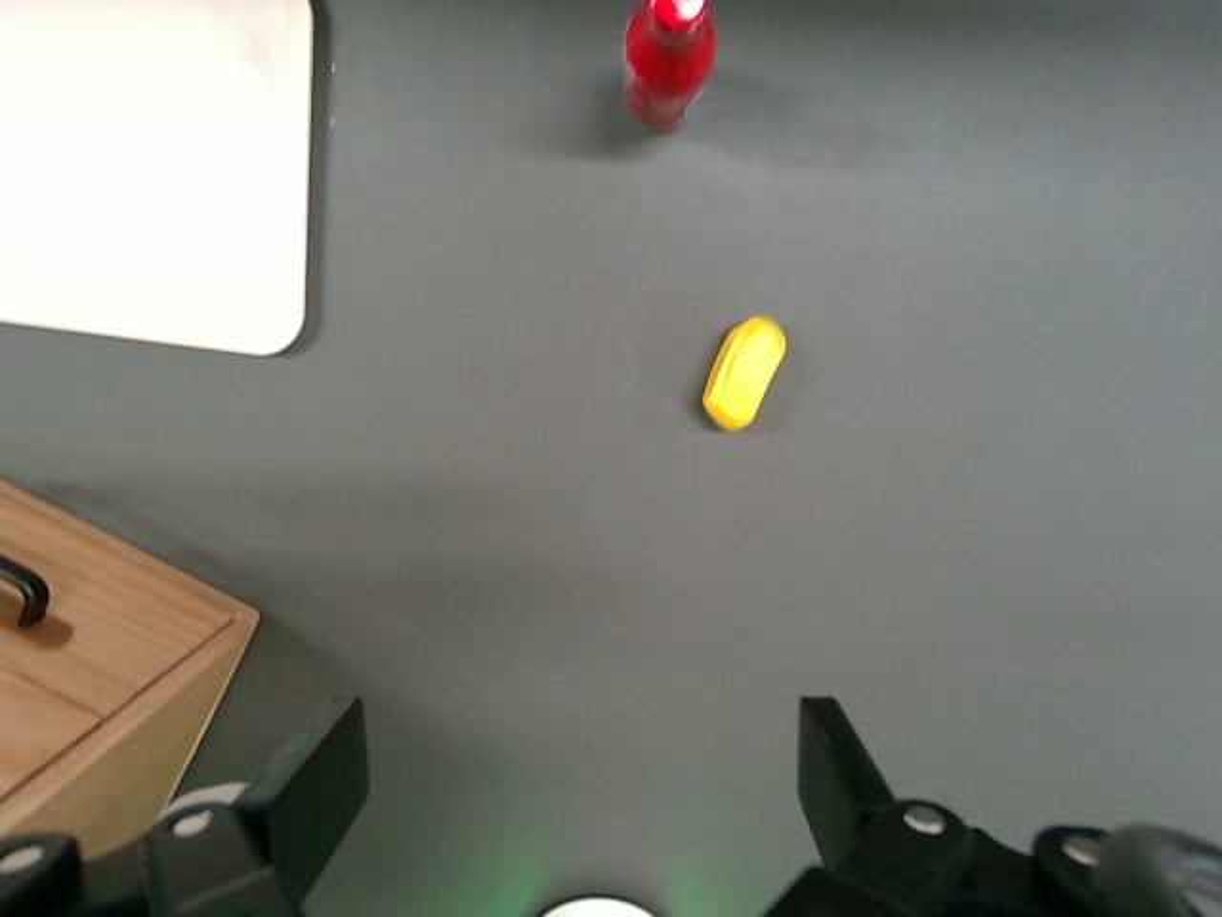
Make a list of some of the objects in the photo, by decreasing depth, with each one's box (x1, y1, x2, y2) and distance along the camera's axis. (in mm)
1. white board: [0, 0, 313, 355]; 522 mm
2. yellow eraser: [703, 315, 787, 430]; 515 mm
3. wooden drawer box: [0, 481, 258, 856]; 453 mm
4. red bottle: [624, 0, 716, 130]; 367 mm

